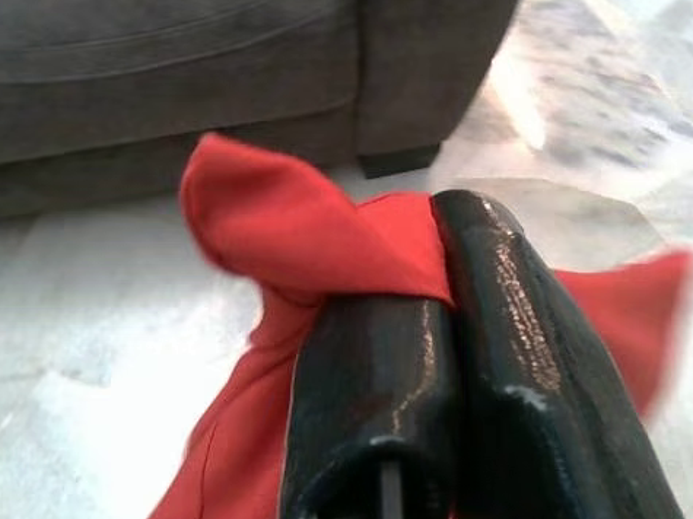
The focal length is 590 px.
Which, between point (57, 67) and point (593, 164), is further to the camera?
point (593, 164)

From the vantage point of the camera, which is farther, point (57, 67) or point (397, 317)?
point (57, 67)

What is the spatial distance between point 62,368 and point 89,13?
48.9 centimetres

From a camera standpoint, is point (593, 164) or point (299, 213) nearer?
point (299, 213)

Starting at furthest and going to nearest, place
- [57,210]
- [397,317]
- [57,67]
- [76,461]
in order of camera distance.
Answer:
[57,210] → [76,461] → [57,67] → [397,317]

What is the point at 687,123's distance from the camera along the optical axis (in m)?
1.055

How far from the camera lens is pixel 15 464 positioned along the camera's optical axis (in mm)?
775

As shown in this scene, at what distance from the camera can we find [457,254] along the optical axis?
6.8 centimetres

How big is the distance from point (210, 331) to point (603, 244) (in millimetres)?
617

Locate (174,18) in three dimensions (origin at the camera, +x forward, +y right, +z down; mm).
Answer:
(613, -183, -256)

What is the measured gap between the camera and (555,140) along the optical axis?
1033mm

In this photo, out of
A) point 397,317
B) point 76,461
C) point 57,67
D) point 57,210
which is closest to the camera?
point 397,317

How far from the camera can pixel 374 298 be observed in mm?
64

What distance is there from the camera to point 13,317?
87.4cm

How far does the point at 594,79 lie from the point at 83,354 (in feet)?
3.304

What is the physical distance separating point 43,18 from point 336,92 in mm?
334

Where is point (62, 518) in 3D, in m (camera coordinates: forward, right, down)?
(0.744, -0.352, 0.320)

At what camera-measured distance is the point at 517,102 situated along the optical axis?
108.0cm

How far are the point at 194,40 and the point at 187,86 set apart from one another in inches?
2.38

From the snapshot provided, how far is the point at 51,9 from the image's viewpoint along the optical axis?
59.9cm

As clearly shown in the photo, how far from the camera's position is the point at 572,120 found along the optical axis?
105.7 cm

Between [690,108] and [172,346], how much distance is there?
3.258 ft

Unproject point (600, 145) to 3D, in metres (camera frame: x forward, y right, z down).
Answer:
(1.029, 0.445, -0.201)
